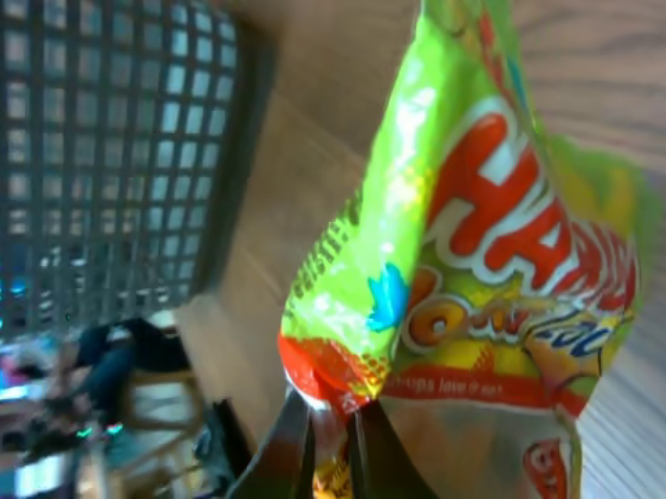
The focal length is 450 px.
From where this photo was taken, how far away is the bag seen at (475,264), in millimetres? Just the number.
97
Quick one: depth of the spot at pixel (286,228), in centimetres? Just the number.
42.9
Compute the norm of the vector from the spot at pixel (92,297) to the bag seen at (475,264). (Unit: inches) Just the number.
18.8
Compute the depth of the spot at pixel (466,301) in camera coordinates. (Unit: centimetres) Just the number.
10.2
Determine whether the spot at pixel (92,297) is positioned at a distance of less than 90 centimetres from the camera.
yes
